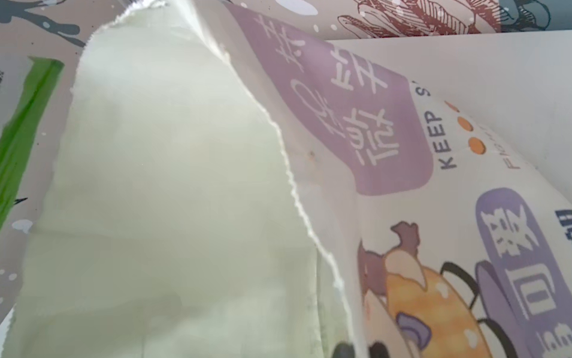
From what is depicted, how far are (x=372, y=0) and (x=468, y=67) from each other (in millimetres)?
157

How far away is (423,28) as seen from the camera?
485mm

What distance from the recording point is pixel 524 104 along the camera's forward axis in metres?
0.359

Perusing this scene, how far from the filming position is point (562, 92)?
0.344 m

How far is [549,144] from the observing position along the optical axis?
0.327 m

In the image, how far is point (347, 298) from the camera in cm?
8.8

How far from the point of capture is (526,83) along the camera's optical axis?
0.369m

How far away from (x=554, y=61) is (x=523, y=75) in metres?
0.034

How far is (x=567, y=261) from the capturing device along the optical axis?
0.515 feet

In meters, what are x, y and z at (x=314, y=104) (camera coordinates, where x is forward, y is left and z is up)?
(0.137, -0.010, 0.024)

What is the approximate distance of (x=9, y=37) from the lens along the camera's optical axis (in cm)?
59.1

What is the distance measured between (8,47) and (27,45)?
0.068ft

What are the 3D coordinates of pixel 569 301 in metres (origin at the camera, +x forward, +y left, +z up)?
(0.148, -0.112, -0.046)

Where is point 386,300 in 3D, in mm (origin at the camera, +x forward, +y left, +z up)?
(117, -30, -33)

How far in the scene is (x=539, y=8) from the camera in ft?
1.272
